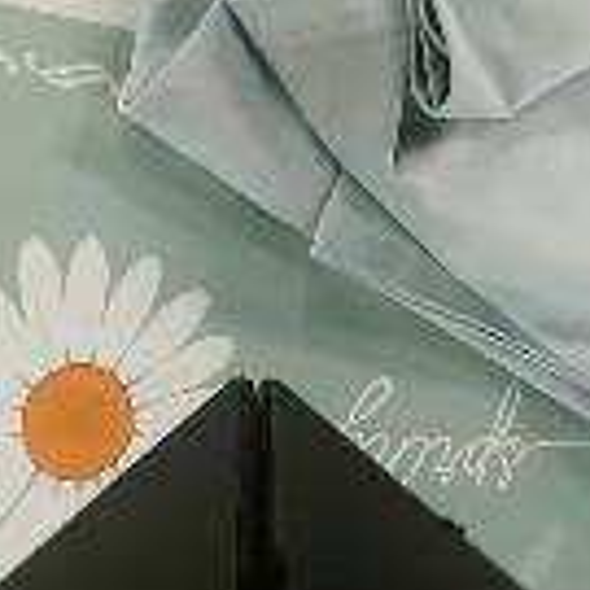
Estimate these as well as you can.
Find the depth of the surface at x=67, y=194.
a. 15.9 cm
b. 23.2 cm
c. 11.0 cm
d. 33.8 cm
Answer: d
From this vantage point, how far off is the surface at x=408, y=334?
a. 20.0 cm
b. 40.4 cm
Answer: b
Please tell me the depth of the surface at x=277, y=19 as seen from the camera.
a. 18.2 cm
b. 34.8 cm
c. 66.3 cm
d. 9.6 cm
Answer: b
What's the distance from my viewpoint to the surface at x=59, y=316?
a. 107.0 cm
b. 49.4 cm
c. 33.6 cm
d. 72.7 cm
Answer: c
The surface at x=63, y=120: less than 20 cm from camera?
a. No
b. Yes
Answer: a
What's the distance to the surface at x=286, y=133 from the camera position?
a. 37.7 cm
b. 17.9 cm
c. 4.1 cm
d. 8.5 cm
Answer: a
